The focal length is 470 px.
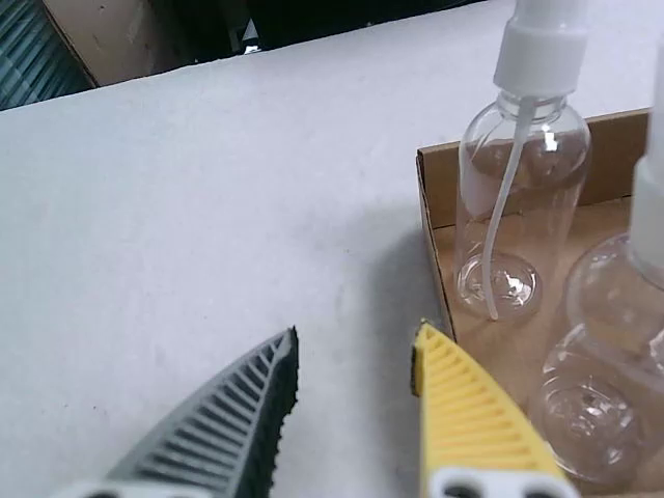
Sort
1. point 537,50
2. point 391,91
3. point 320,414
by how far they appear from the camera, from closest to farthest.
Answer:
point 537,50 → point 320,414 → point 391,91

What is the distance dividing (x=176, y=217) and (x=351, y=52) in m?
0.26

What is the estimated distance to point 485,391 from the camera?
0.328 ft

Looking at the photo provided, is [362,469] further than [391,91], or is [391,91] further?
[391,91]

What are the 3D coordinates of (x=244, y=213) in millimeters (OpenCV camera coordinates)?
(-70, -31, 374)

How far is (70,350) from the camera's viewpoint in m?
0.32

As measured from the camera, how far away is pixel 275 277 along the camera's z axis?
0.32 metres

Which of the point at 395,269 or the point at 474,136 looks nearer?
the point at 474,136

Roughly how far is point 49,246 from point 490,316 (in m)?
0.36

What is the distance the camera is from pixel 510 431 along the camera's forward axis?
0.287ft

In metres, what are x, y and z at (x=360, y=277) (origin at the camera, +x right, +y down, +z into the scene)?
(0.019, 0.017, 0.310)

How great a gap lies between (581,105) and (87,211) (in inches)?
16.79

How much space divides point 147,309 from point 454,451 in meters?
0.29

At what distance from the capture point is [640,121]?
26.6 cm

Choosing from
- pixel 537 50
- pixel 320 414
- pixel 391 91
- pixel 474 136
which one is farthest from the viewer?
pixel 391 91

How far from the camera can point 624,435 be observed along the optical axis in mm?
205

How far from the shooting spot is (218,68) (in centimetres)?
54.1

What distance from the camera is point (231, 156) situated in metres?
0.43

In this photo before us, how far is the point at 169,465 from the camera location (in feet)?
0.28

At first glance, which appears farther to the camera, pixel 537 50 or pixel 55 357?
pixel 55 357

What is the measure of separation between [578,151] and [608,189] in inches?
5.63

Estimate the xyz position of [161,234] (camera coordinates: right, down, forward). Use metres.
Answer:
(-0.137, -0.013, 0.377)

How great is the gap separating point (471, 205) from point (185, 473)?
0.17 m
